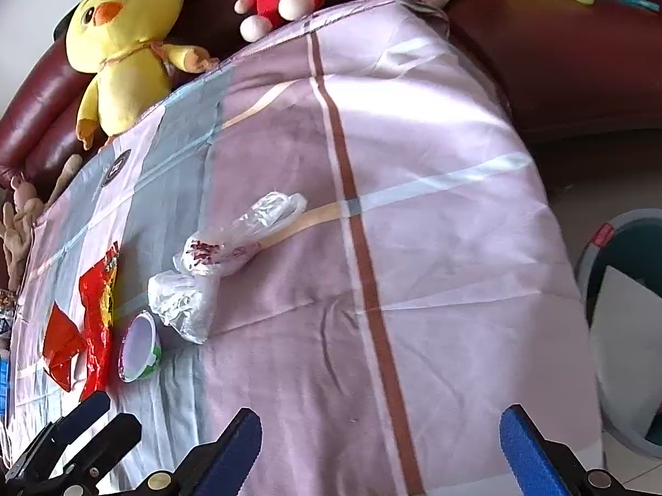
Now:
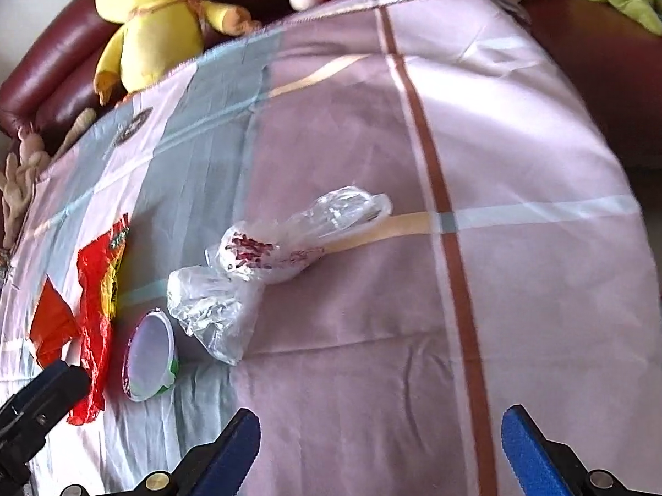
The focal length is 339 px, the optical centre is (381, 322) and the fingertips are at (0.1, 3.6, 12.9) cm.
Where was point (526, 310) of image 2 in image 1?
[420, 265]
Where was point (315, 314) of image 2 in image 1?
[256, 295]
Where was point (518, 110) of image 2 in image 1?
[416, 102]
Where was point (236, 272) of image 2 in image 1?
[196, 270]
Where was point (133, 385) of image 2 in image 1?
[127, 371]
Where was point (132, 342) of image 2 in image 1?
[126, 340]
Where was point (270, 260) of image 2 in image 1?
[218, 257]
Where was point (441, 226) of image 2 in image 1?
[349, 211]
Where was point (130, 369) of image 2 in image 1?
[125, 360]
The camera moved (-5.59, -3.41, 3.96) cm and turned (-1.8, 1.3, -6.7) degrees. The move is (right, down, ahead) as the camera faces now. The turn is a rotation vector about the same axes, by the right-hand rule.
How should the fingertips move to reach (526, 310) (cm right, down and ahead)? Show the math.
Same point in image 1: (420, 265)
Lens distortion: too large to triangulate
Depth by eye ≈ 17.6 cm
Right of the camera ≈ 8.1 cm
Down from the camera ≈ -0.7 cm
Offset = (right, down, depth) − fingertips = (8.1, -0.7, 17.6) − (0.1, 3.6, 12.9) = (8.0, -4.3, 4.7) cm
Between the fingers? no
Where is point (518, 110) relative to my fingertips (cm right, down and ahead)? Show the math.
Same point in image 1: (416, 102)
Lens distortion: too large to triangulate
Depth by eye ≈ 20.0 cm
Right of the camera ≈ 10.2 cm
Down from the camera ≈ -15.7 cm
Offset = (right, down, depth) − fingertips = (10.2, -15.7, 20.0) − (0.1, 3.6, 12.9) = (10.1, -19.3, 7.1) cm
Between the fingers? no
